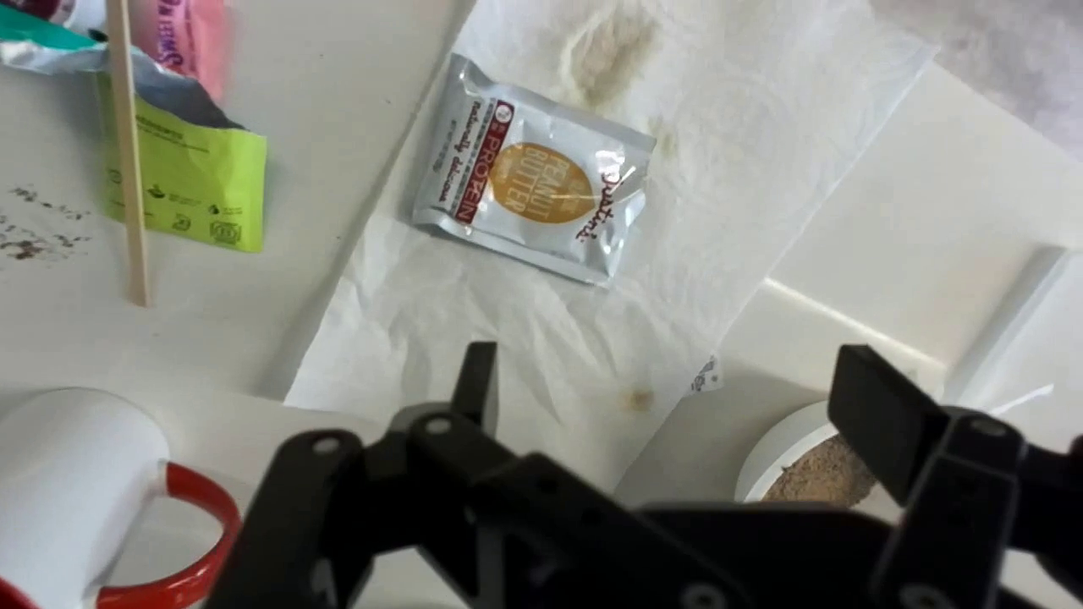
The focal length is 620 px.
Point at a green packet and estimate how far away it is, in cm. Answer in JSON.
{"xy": [187, 187], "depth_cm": 24.0}
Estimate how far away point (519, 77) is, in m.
0.259
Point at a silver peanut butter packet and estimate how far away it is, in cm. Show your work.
Pixel: (541, 178)
Endpoints: (433, 138), (642, 210)
Apparent span = sqrt((642 - 433)^2 + (210 - 138)^2) = 221 px
Real span: about 9.7 cm
Distance = focal length * real span / apparent span = 620 * 9.7 / 221 = 27.2 cm
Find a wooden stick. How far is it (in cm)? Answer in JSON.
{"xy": [127, 169], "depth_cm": 23.3}
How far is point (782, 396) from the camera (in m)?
0.337
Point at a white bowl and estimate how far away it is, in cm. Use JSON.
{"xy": [761, 470], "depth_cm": 29.4}
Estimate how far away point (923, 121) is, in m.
0.288
